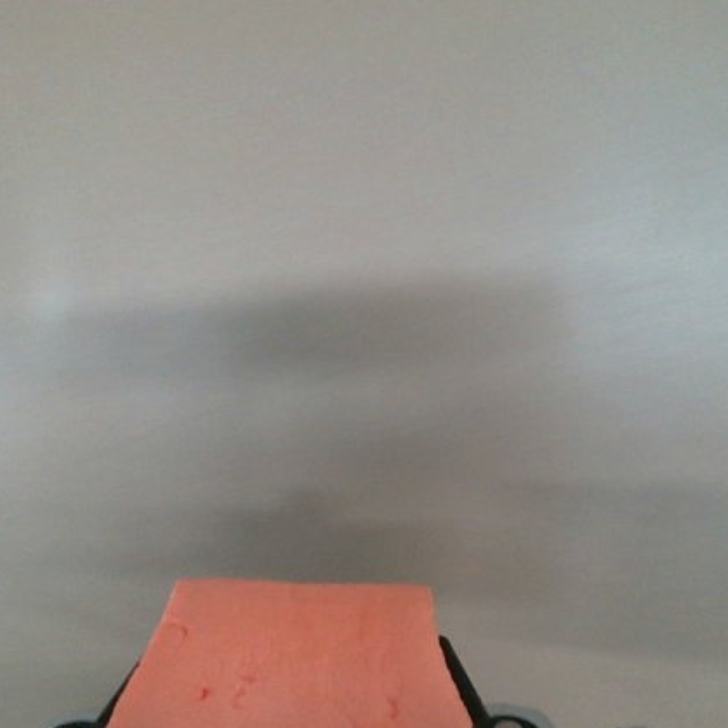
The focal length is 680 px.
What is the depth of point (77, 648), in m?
0.310
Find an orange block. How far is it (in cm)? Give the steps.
Pixel: (282, 708)
Edges: (117, 707), (463, 707)
Apparent size = 463 − 117 = 346 px
True size ≈ 6.0 cm
Distance = focal length × true size ÷ apparent size = 680 × 6.0 ÷ 346 = 11.8 cm
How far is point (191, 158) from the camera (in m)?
0.257
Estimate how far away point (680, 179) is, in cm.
21.6
